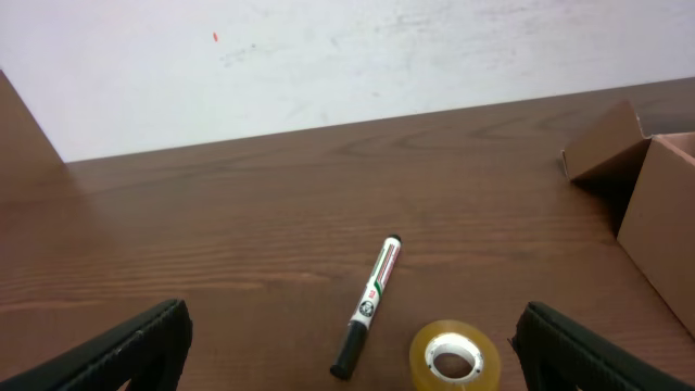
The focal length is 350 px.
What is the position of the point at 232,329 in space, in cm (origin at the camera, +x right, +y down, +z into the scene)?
(-9.5, 10.9, 28.7)

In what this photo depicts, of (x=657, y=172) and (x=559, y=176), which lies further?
(x=559, y=176)

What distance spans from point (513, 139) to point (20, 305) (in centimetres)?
59.8

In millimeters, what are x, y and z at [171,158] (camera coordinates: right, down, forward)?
(-306, -66, 602)

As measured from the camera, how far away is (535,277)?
0.941ft

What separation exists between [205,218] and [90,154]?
38.2cm

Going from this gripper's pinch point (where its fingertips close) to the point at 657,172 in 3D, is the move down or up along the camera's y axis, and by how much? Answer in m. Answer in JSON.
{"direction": "up", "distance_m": 0.051}

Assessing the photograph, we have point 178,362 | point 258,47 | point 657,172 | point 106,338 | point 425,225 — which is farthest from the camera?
point 258,47

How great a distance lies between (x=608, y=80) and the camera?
56.6 centimetres

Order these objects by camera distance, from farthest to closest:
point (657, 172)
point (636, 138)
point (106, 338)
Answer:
point (636, 138), point (657, 172), point (106, 338)

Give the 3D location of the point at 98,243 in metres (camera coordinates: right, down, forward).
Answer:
(-0.301, 0.057, 0.418)

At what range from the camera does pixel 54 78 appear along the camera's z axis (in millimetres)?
566

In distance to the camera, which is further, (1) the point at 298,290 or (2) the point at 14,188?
(2) the point at 14,188

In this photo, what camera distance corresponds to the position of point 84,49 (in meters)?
0.541

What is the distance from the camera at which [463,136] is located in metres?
0.509

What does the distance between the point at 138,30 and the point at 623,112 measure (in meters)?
0.621

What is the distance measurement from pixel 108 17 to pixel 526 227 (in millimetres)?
631

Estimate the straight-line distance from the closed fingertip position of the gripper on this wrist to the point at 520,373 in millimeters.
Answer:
190

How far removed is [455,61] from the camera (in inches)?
21.55

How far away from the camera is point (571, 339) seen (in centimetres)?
7.3

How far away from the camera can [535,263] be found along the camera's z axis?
0.299 meters

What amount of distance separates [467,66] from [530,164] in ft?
0.690

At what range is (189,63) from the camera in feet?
1.810

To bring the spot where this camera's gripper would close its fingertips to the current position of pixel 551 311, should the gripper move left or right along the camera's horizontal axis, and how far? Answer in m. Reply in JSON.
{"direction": "right", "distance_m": 0.051}

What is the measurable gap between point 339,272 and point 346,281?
14mm

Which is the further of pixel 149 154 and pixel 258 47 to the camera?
pixel 149 154

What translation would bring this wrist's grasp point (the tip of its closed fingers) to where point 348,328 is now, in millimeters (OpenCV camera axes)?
(0, 64, 164)
